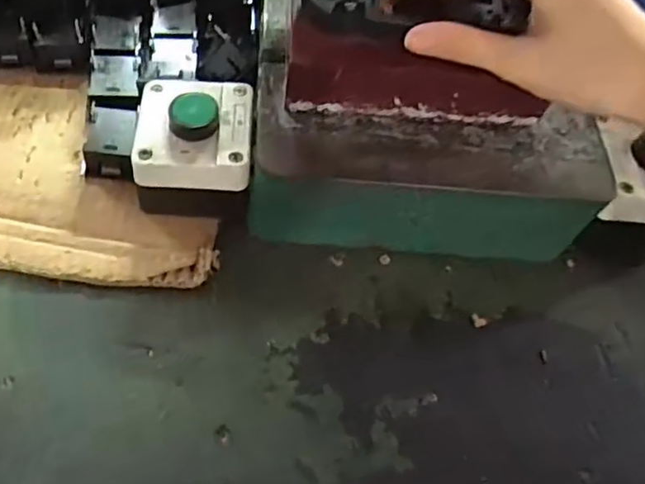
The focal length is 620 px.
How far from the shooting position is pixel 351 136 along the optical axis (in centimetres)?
35.7

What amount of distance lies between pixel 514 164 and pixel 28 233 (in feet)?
0.918

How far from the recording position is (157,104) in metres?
0.358

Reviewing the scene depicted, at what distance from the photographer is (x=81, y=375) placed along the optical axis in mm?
322

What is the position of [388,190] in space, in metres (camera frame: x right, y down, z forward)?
(0.033, -0.028, 0.346)

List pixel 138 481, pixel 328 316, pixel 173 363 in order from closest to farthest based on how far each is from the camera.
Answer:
pixel 138 481 < pixel 173 363 < pixel 328 316

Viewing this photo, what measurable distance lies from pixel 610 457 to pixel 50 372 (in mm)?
306

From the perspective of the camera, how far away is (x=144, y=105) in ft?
1.180

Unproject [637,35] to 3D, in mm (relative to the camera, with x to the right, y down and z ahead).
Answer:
(130, -88, 292)

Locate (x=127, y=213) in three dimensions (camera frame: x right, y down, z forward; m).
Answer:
(-0.123, -0.018, 0.375)

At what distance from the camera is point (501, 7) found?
0.340 m

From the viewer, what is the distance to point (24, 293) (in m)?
0.336

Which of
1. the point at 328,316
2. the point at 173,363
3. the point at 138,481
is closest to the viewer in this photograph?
the point at 138,481

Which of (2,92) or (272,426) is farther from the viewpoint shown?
(2,92)

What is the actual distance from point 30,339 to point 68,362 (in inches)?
1.00

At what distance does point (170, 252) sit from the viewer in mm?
365

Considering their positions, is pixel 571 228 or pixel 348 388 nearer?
pixel 348 388

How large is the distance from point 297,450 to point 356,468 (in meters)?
0.030

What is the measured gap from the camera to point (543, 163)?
1.212ft

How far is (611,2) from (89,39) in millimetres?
305

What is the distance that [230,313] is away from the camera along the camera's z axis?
14.18 inches

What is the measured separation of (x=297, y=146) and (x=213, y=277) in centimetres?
9.3

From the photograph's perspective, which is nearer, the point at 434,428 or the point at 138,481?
the point at 138,481
